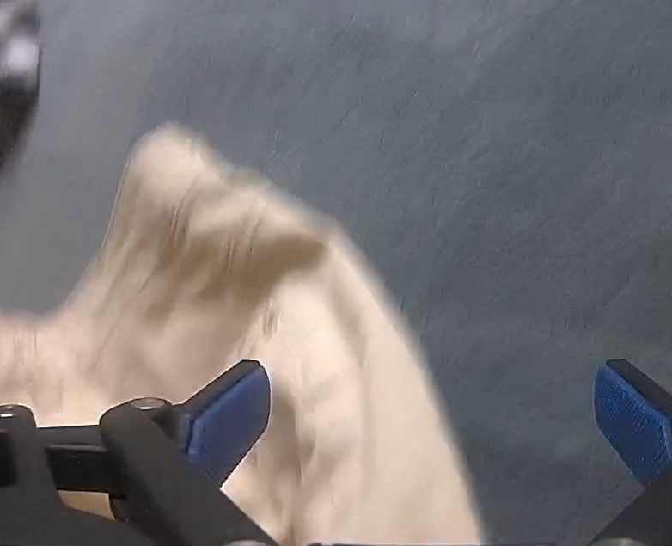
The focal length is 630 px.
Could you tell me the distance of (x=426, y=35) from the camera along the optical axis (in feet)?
0.875

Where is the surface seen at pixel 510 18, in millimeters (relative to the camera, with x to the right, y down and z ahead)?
(71, -107, 249)

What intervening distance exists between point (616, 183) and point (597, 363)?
65 millimetres

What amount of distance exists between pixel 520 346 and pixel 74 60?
34.3 centimetres

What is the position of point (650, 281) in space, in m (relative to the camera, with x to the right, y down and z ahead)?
(0.108, 0.004, 0.204)

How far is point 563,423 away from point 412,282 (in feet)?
0.257

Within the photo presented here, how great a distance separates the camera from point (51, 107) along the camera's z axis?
39.6cm

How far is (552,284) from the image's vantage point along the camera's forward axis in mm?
221

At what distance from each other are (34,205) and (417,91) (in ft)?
0.856

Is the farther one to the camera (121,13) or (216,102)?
(121,13)

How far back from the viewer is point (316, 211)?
0.274 m

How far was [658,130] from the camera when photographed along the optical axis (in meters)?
0.211

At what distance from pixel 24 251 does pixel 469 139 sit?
11.38 inches

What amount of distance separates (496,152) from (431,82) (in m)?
0.044

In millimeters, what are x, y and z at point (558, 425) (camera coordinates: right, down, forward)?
(76, 54, 211)

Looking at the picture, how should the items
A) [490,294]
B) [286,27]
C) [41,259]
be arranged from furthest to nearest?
[41,259] → [286,27] → [490,294]

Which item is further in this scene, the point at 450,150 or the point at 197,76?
the point at 197,76

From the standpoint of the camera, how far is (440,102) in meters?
0.257

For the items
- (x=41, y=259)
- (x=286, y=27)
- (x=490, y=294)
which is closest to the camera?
(x=490, y=294)

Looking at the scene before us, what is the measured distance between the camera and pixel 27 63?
1.299ft

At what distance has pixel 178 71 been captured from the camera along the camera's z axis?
34.0 cm

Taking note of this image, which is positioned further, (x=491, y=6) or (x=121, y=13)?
(x=121, y=13)

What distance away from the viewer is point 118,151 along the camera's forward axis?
349 mm
